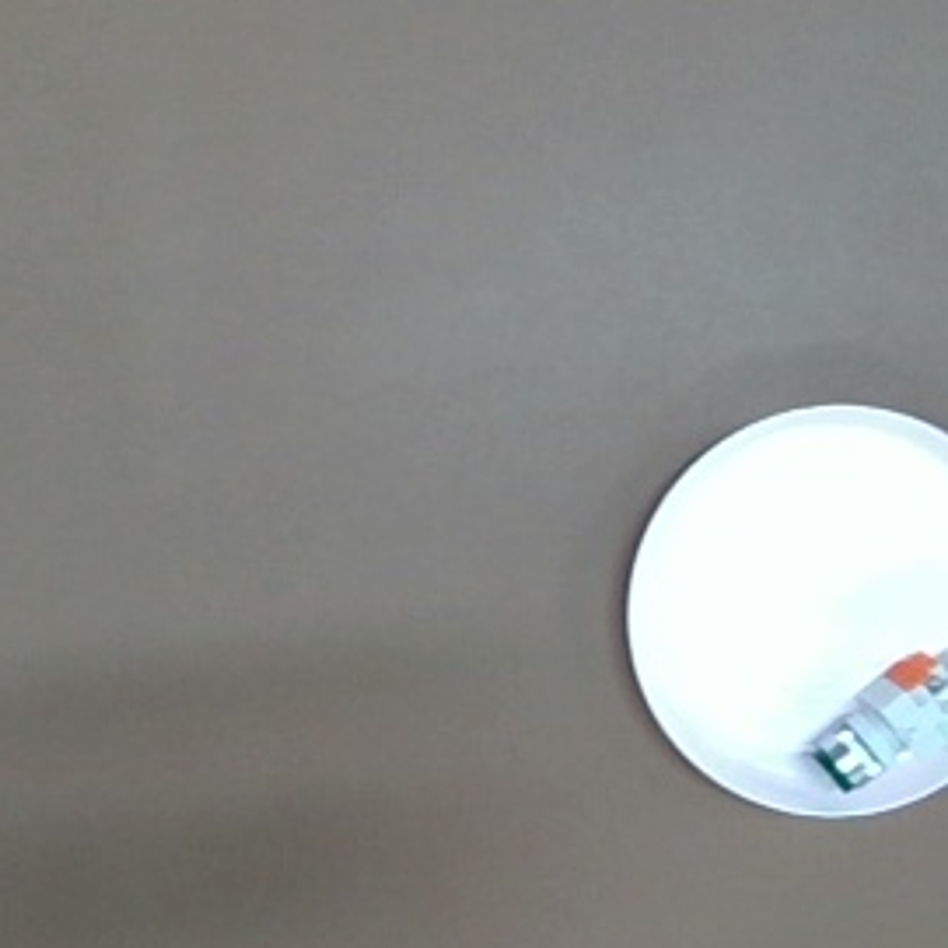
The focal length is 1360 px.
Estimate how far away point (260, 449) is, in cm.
62.3
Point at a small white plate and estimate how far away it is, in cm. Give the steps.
Location: (841, 536)
Edge pixels: (836, 407), (836, 816)
Apparent span = 816 - 407 = 409 px
True span ≈ 18.4 cm
Depth = focal length × true span / apparent span = 1360 × 18.4 / 409 = 61.2 cm
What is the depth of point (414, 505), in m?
0.62
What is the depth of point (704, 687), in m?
0.62
